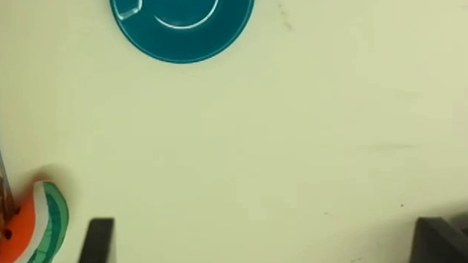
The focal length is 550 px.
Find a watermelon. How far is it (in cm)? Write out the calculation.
Position in the image: (32, 246)
Edge pixels: (4, 232), (51, 260)
Apparent size = sqrt((51 - 4)**2 + (260 - 232)**2) = 55 px
True size ~ 4.6 cm
Depth = focal length * true size / apparent size = 550 * 4.6 / 55 = 46.0 cm
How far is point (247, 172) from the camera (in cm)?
44.6
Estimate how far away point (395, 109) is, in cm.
40.8
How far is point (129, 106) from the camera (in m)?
0.43
